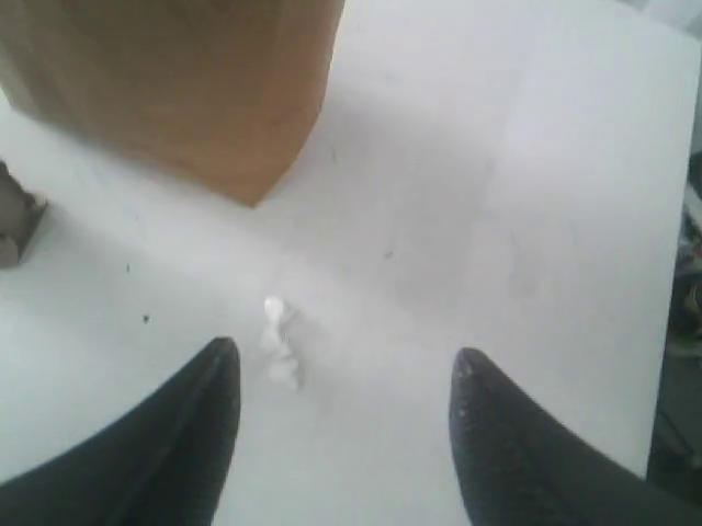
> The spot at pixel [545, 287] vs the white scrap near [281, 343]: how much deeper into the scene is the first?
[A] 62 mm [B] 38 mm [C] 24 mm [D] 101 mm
A
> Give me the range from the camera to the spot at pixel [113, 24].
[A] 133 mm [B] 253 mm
B
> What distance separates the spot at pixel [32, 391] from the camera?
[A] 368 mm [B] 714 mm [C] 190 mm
A
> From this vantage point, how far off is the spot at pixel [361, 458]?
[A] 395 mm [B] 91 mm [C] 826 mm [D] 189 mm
A
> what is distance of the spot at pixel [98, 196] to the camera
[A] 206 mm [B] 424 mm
B
